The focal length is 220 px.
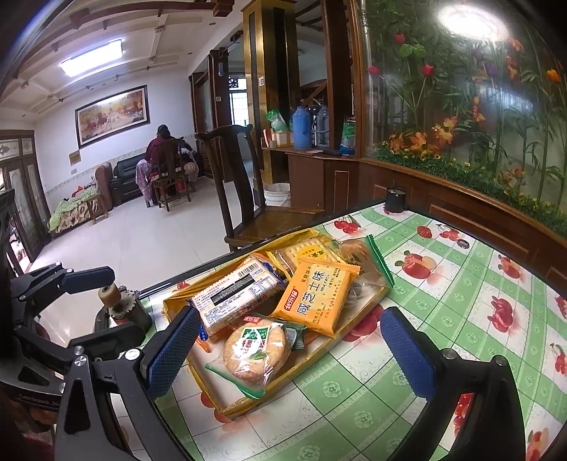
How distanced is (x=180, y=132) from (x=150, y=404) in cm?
512.6

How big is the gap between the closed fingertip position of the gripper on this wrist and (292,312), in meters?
0.11

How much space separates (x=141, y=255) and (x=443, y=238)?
7.688 ft

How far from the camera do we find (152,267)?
5.461 feet

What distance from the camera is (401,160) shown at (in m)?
1.14

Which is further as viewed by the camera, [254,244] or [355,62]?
[355,62]

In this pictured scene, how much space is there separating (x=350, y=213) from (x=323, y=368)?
15.94 inches

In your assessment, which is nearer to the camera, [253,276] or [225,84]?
[253,276]

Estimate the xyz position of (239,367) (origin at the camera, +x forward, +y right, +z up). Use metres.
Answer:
(0.186, -0.049, -0.122)

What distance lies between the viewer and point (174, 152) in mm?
2553

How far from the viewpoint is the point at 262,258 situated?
30.0 centimetres

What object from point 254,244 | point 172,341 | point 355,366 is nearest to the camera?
point 172,341

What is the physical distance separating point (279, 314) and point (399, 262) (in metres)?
0.27

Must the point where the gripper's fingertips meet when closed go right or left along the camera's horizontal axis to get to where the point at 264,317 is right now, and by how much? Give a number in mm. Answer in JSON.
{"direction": "left", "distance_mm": 29}

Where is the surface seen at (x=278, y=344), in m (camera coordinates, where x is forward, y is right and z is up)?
(0.197, -0.010, -0.098)

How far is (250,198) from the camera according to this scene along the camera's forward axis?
1.12m

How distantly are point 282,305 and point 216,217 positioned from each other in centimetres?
237.7

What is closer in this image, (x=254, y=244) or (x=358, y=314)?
(x=358, y=314)

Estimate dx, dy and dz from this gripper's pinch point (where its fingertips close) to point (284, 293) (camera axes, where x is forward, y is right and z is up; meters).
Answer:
(0.121, -0.007, -0.021)

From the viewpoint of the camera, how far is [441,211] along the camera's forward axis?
1.00 meters

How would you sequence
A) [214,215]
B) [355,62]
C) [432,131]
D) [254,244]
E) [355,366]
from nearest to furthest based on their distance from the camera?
[355,366], [254,244], [432,131], [355,62], [214,215]

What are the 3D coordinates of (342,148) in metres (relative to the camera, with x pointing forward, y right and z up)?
(1.442, 0.388, 0.689)

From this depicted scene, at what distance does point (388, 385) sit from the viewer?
7.52 inches

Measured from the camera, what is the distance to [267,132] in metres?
1.86

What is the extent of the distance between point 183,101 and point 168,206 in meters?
2.67

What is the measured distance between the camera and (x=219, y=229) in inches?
85.07

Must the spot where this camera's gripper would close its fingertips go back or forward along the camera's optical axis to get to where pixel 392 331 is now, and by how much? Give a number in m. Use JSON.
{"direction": "back", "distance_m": 0.036}
